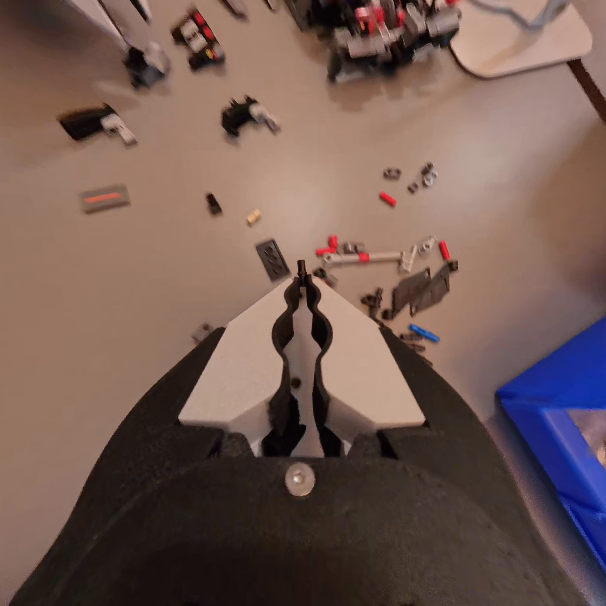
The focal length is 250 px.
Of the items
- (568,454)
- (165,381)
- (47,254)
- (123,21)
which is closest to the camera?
(165,381)

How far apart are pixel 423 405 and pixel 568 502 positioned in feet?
0.569

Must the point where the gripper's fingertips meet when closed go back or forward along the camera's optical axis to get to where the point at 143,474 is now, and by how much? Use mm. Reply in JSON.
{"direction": "back", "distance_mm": 99}

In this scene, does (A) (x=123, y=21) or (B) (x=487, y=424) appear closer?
(B) (x=487, y=424)

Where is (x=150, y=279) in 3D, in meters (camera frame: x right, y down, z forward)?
(-0.113, -0.017, 0.188)

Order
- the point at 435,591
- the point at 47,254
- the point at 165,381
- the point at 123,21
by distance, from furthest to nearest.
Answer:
the point at 123,21 > the point at 47,254 > the point at 165,381 > the point at 435,591

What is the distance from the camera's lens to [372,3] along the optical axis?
19.3 cm

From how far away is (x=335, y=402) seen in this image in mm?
69

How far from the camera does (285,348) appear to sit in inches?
7.39

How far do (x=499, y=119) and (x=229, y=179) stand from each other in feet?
0.876

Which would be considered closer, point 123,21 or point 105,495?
point 105,495

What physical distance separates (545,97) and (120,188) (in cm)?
41.2

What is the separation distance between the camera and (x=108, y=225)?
0.193m

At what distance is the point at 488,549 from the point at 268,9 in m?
0.391

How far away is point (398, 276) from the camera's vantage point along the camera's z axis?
207 mm

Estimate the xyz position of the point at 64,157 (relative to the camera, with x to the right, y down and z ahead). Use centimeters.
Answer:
(-18.8, -11.4, 20.0)

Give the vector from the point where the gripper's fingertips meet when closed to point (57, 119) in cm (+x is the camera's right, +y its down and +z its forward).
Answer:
(-19.8, -13.3, 5.3)

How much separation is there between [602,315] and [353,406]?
28.4 centimetres

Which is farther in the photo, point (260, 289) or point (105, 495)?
point (260, 289)

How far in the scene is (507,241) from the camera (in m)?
0.222

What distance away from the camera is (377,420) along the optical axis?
0.064 metres

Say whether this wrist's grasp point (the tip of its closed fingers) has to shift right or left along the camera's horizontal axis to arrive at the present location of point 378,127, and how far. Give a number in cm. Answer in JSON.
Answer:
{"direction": "right", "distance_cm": 6.9}

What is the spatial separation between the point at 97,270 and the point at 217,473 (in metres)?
0.198

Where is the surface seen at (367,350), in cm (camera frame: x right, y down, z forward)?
(2.1, 1.6, 8.4)

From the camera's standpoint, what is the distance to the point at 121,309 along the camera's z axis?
18.2 centimetres

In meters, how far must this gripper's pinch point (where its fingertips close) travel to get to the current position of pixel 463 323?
0.141

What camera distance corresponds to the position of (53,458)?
160 millimetres
